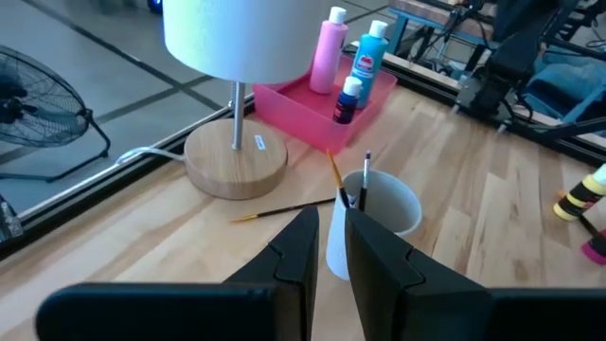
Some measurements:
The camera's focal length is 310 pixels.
[request] What's the spacing between the jaw tips and the white cup near (392, 207)?
A) 883 millimetres
B) 235 millimetres
C) 568 millimetres
D) 365 millimetres
[reply] B)
[request] How big is the sideways gap from the hand to the pink tray near (291, 108), and which way?
A) right by 34 millimetres
B) left by 34 millimetres
[reply] B)
[request] With 900 millimetres more along my pointing direction, would I still be short of the pink tray near (291, 108)?
A) Yes
B) No
[reply] B)
